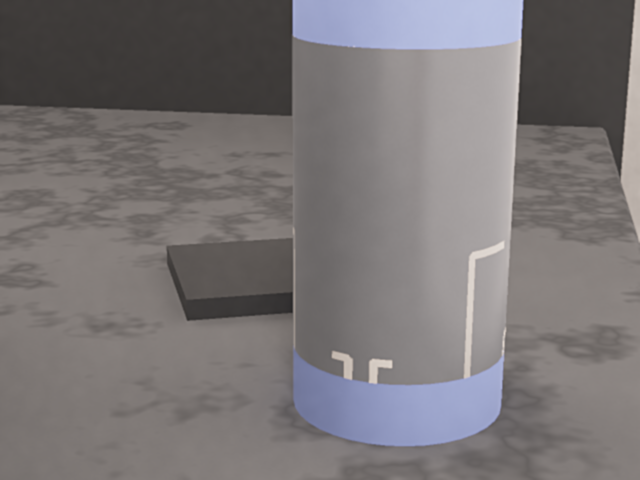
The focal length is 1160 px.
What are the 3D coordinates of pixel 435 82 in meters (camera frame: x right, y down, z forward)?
(0.024, -0.033, 0.239)

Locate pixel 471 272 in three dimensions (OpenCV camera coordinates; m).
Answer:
(0.033, 0.007, 0.255)

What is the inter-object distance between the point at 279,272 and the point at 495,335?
0.358ft

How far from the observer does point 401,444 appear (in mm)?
263

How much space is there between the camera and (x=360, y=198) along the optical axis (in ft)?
0.815

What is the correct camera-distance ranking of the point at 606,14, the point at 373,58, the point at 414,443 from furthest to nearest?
the point at 606,14 → the point at 414,443 → the point at 373,58

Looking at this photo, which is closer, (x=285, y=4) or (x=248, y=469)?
(x=248, y=469)

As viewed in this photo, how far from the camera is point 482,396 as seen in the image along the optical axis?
26.8 centimetres

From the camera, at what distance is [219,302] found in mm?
340

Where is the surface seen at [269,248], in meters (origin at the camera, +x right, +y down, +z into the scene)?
(-0.017, 0.003, 0.386)

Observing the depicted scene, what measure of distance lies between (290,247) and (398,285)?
5.46 inches

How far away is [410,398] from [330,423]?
21 millimetres

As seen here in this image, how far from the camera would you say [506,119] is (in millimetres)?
253

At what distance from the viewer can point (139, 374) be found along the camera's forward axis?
0.988 feet

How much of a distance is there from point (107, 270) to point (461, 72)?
18.1 centimetres

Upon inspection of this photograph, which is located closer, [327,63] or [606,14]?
[327,63]

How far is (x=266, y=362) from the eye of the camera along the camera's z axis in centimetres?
30.9

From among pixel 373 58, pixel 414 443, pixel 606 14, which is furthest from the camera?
pixel 606 14

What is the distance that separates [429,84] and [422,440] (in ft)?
0.266

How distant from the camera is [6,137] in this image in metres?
0.593

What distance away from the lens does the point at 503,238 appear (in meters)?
0.262

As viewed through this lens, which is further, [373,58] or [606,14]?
[606,14]

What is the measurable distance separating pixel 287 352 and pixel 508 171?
90mm
